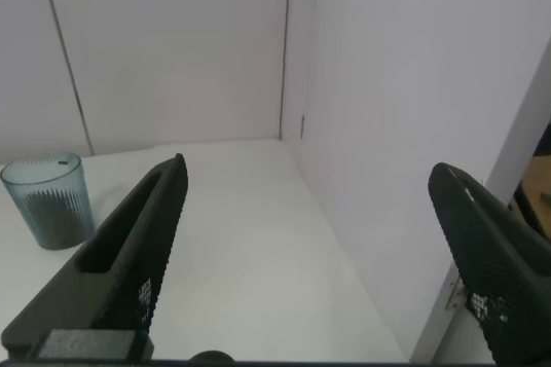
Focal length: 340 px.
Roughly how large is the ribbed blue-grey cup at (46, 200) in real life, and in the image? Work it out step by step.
True size: about 12.7 cm
Opposite edges: (38, 158), (57, 248)
Apparent size = sqrt((57 - 38)^2 + (248 - 158)^2) = 92 px
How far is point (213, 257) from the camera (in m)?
0.442
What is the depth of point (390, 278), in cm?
36.4
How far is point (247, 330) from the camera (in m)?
0.355
